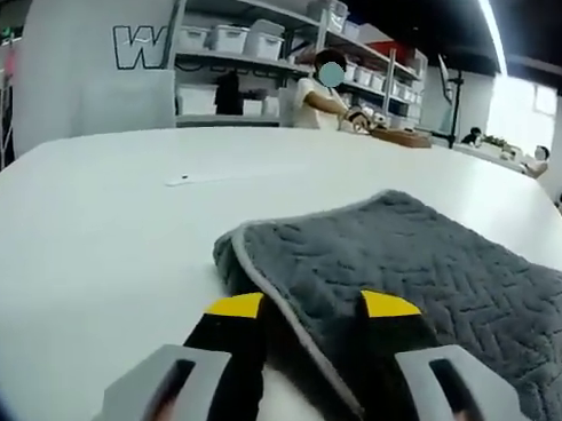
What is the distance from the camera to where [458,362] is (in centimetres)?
4.5

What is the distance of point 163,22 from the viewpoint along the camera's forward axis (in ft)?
5.384

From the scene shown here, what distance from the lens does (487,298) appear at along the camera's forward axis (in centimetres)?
11.5

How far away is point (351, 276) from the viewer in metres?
0.147

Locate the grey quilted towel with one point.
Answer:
(443,291)

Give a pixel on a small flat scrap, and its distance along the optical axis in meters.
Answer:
[184,176], 0.353 meters

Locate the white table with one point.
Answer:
[88,233]

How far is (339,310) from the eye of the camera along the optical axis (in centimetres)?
11.7

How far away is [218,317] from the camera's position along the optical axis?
88 millimetres

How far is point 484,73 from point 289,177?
5386mm

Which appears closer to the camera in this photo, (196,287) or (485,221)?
(196,287)

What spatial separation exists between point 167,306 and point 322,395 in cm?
10.3

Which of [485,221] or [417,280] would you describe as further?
[485,221]

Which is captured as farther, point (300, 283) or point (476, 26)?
point (476, 26)

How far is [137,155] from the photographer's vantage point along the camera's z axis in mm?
452

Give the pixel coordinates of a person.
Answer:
(323, 96)

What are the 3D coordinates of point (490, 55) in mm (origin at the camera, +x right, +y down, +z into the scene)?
(3755, -2768, 2435)

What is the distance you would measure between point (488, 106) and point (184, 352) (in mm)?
5550

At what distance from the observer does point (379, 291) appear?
5.35 inches

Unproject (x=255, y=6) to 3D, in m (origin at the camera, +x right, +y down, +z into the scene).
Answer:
(-0.293, -1.806, 1.595)

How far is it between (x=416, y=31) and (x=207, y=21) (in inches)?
133.16
